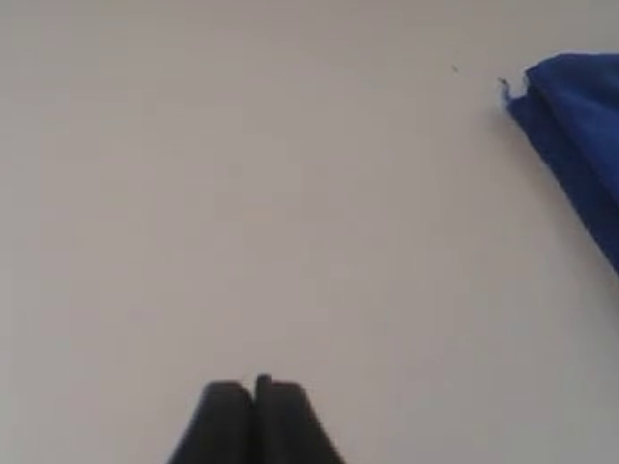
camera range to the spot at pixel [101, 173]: 34.1 centimetres.
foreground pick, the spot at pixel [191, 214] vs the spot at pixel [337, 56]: The spot at pixel [191, 214].
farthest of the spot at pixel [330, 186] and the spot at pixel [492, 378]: The spot at pixel [330, 186].
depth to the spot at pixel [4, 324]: 28.2 centimetres.
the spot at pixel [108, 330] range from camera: 28.4 centimetres.
